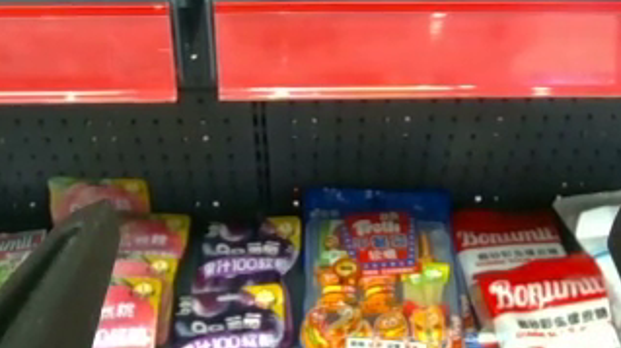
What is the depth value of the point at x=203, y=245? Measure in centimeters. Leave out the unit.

69.8

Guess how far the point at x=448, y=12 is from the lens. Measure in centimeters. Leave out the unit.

27.1

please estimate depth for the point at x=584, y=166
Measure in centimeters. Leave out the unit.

72.7

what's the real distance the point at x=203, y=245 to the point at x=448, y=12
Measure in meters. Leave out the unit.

0.484

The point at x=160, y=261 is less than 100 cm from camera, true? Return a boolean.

true

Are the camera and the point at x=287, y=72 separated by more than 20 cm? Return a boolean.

true

